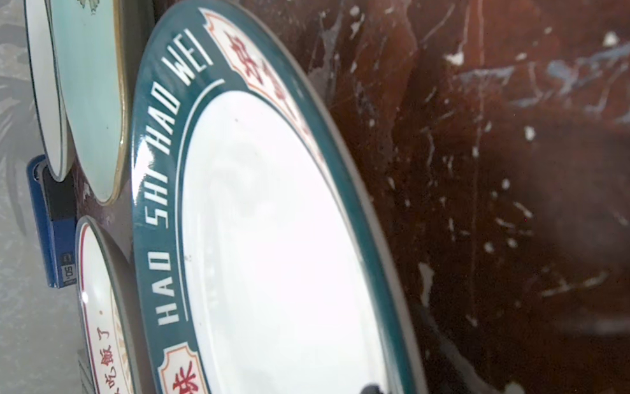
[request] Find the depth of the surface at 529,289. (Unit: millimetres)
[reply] about 78 mm
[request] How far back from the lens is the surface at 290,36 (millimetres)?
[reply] about 135 mm
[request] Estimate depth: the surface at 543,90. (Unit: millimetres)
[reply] about 69 mm
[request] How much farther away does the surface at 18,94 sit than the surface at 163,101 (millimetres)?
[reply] about 562 mm
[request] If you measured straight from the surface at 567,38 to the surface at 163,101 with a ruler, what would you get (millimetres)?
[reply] about 151 mm
